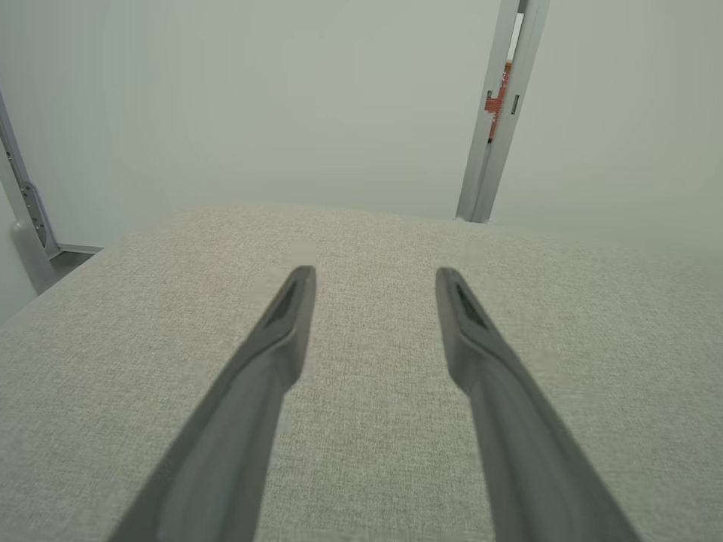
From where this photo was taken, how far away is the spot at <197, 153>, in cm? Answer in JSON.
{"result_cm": 75.4}
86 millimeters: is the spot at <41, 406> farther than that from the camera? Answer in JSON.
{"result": true}
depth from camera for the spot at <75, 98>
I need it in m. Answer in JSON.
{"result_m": 0.703}
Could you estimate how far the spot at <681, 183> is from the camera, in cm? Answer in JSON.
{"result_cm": 72.3}
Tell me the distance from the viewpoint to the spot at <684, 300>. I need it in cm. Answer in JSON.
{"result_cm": 34.1}
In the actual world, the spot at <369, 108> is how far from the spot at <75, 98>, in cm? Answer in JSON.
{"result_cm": 58.7}
